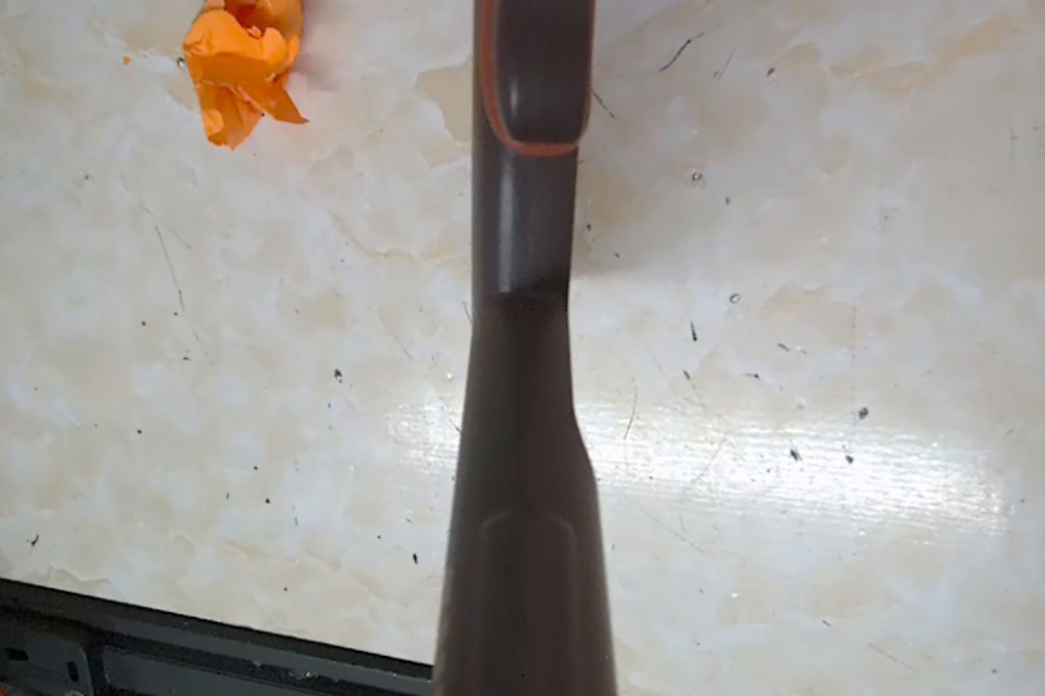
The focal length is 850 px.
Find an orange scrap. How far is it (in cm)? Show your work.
Pixel: (249, 27)
Edge pixels: (207, 2), (302, 2)
Size in the image = 302 - 207 = 95 px
Real size: about 3.0 cm
Distance = focal length * real size / size in the image = 850 * 3.0 / 95 = 26.8 cm
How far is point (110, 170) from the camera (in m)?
0.341
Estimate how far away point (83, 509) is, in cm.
39.5
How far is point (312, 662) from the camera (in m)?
0.375
